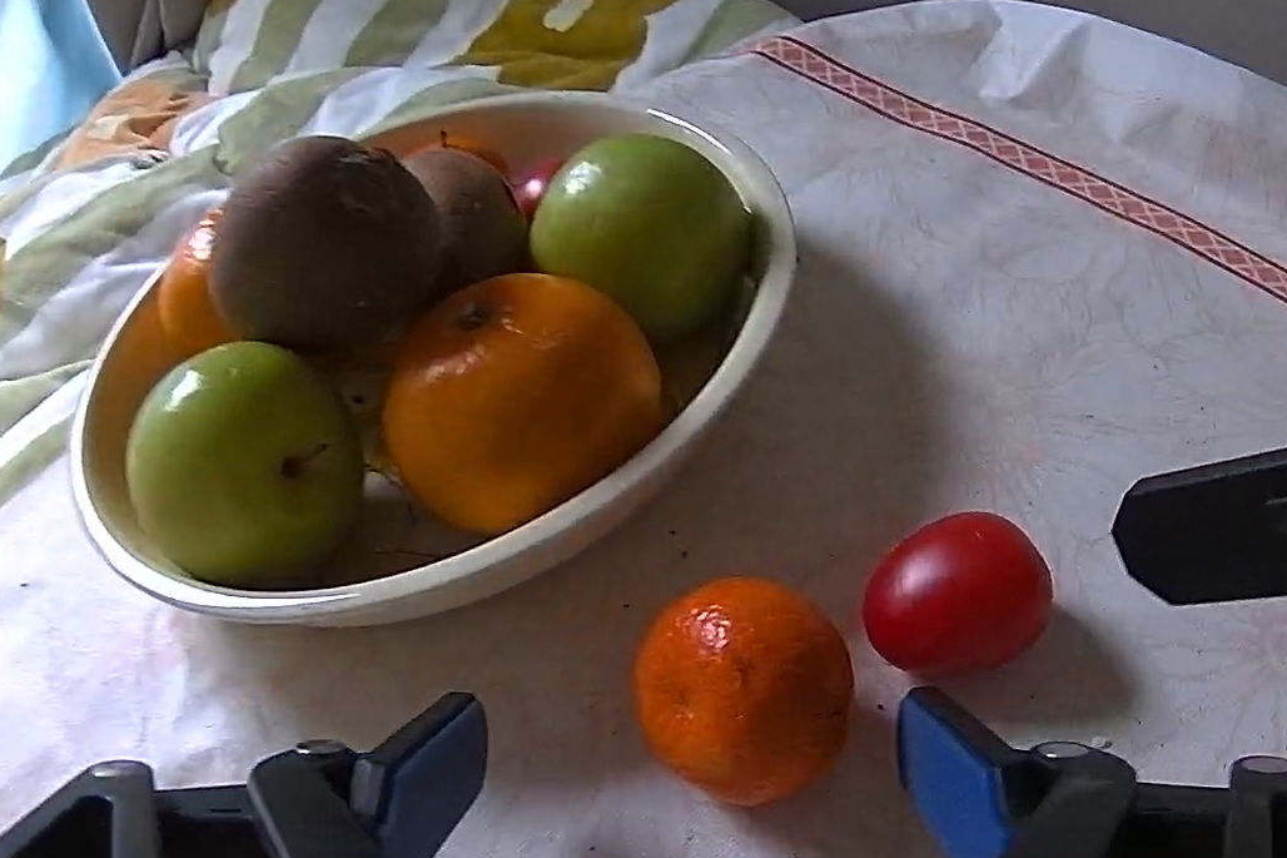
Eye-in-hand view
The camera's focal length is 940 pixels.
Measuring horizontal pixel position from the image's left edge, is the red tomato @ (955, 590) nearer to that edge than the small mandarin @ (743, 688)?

no

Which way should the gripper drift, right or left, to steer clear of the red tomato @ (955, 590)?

left

